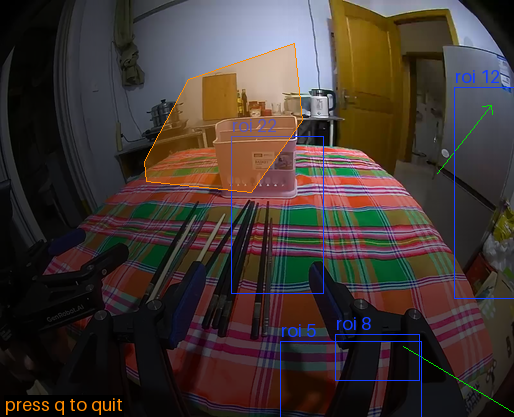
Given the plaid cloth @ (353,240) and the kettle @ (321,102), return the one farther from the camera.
The kettle
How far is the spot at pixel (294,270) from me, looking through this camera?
22.1 centimetres
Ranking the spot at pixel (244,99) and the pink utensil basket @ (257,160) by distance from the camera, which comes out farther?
The spot at pixel (244,99)
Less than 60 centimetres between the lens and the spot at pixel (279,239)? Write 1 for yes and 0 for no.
1
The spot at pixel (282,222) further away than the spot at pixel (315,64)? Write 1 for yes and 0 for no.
0
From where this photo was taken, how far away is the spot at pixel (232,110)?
158.2 centimetres
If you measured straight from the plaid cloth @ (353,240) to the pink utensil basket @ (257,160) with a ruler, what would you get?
20.4 centimetres
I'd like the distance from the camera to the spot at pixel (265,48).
134.6 centimetres
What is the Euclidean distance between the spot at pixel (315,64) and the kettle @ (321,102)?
64.0 centimetres
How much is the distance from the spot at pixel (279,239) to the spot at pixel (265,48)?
191.0 centimetres
